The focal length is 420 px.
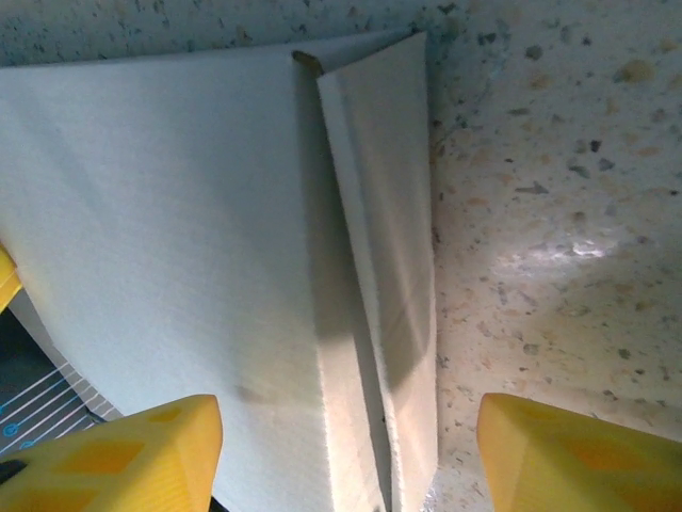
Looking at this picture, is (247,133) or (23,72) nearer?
(247,133)

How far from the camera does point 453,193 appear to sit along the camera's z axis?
0.08m

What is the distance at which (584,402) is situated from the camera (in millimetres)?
92

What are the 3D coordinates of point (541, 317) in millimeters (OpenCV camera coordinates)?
(42, 12, 87)

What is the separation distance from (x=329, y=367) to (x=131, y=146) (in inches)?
2.52

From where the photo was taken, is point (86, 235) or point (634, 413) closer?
point (634, 413)

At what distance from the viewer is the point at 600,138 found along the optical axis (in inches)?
2.53

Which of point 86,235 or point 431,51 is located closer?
point 431,51

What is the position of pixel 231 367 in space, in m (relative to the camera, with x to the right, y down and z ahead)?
(-0.030, 0.029, 0.112)

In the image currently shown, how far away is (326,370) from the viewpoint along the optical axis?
84 millimetres

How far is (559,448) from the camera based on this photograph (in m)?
0.07

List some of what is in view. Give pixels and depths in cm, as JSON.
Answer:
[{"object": "box panel", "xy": [160, 203], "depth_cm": 9.4}]

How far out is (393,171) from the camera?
0.224ft

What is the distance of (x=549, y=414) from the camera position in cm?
7.7

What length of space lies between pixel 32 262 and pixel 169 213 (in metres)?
0.15

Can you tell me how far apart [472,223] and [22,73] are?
4.78 inches

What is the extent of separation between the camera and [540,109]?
67 mm

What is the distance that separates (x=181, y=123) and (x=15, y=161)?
0.11 meters
